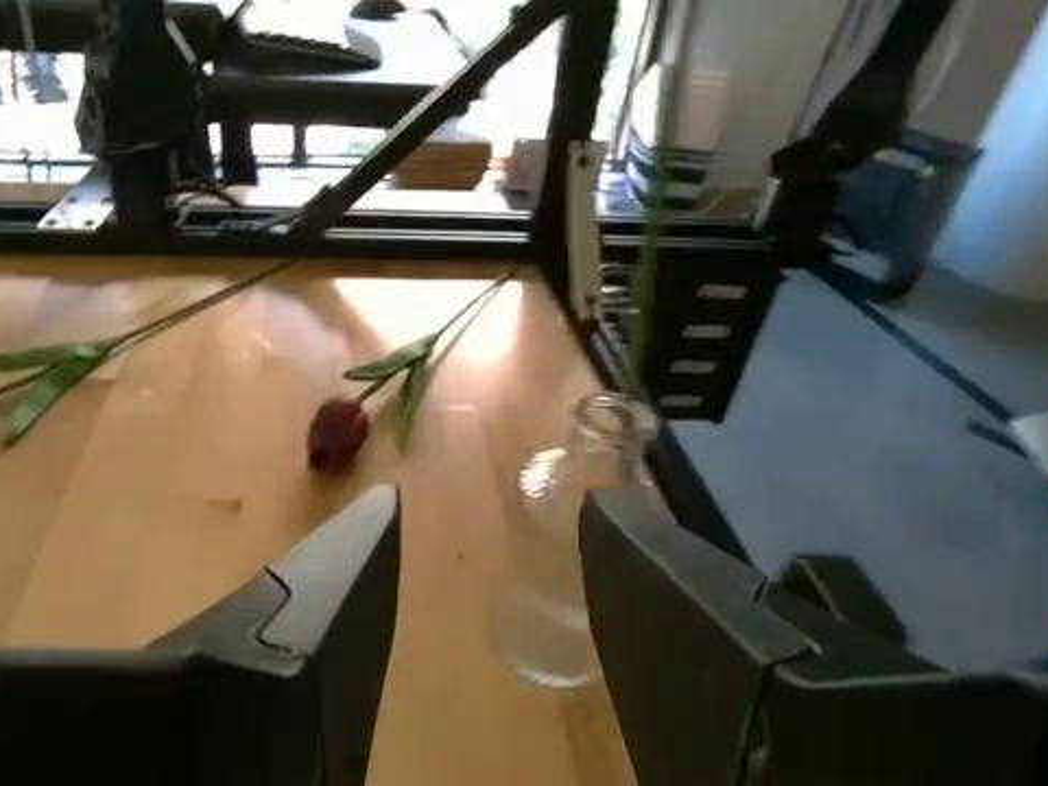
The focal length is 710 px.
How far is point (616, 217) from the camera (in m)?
0.70
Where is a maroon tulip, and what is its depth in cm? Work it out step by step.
Pixel: (337, 435)
Edge pixels: (338, 398), (338, 470)
Size in the image = 470 - 398 = 72 px
Actual size ~ 4.1 cm
Depth = focal length * actual size / size in the image = 710 * 4.1 / 72 = 40.4 cm
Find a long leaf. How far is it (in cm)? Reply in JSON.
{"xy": [70, 372], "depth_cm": 46.2}
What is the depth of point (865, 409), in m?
2.15
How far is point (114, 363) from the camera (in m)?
0.48
